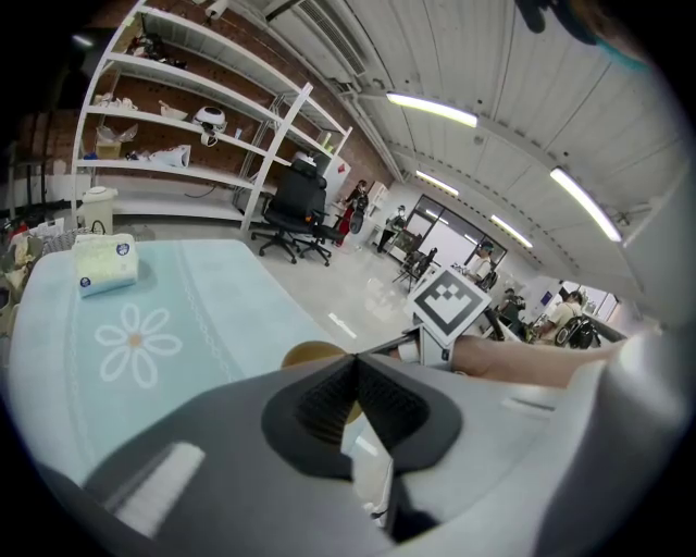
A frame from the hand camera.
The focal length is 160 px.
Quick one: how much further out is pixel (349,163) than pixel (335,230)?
around 1.02 m

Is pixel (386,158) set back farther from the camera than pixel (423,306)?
yes

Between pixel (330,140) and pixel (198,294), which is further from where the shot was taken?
pixel (330,140)

